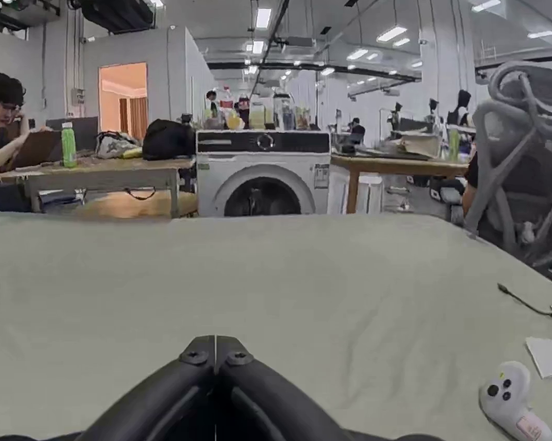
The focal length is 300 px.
- Tell me how far into the scene the point at (278, 140) sits, measured from the camera.
- approximately 1.22 m
- I'm checking: the point at (321, 198) further than 0.9 m from the camera? Write 1 for yes and 0 for no.
- 1
- The point at (278, 140) to the point at (2, 287), how far?
- approximately 1.09 m
- How far are the point at (459, 224) and the point at (311, 0) from each other?
- approximately 8.39 m
- So how far away from us is the point at (140, 5) in this picture?
- approximately 4.04 m
